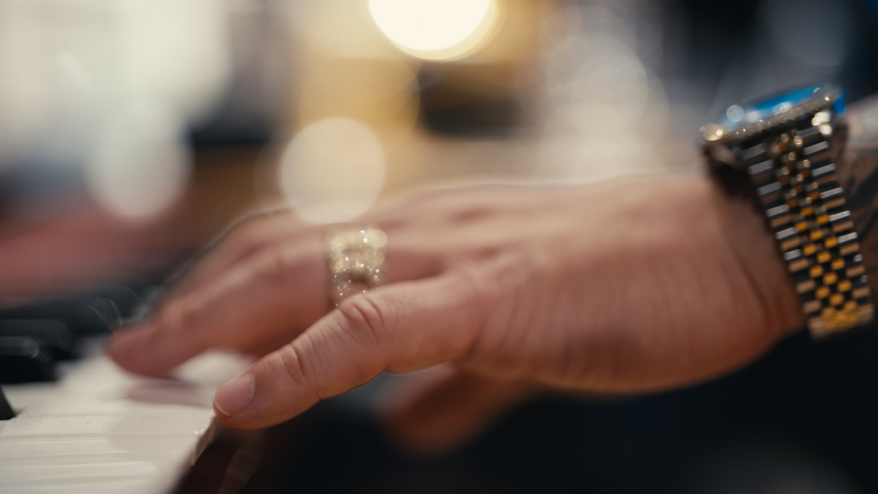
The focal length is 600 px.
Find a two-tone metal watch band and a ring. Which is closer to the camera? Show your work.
Two-tone metal watch band: pixel (812, 225), depth: about 14.3 cm
Ring: pixel (356, 261), depth: about 16.8 cm
Depths: 14.3 < 16.8
Closer to the camera: two-tone metal watch band
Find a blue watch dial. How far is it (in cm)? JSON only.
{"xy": [772, 111], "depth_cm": 15.2}
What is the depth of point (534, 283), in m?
0.15
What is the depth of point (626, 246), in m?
0.16
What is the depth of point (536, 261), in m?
0.15
